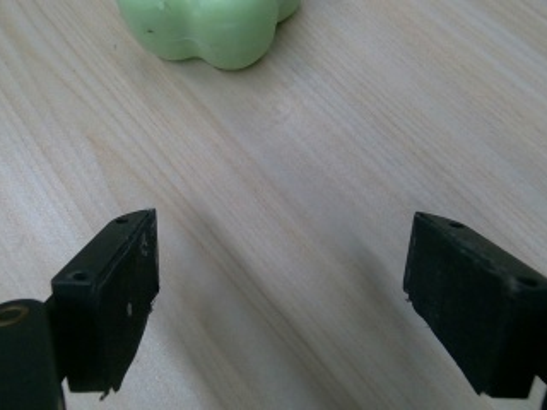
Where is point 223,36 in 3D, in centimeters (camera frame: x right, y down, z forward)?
(-1.5, -5.1, 11.1)

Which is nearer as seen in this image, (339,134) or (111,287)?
(111,287)

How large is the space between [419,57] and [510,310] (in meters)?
0.104

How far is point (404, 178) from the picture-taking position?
0.424ft

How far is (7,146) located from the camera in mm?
129

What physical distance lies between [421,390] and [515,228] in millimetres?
60

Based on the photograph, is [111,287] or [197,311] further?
[197,311]

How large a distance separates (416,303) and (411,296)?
0.013m

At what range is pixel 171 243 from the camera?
0.123 metres

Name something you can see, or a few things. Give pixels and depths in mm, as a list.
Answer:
- green soap [214,29]: 109 mm

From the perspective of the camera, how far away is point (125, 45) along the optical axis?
139 millimetres

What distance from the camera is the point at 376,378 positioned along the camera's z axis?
11.5 cm

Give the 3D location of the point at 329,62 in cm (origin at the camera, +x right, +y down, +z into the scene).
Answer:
(2.0, -5.3, 13.9)

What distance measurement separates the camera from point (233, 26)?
108mm

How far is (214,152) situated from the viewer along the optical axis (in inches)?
5.12

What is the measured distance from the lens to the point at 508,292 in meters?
0.066

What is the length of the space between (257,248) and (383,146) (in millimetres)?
56
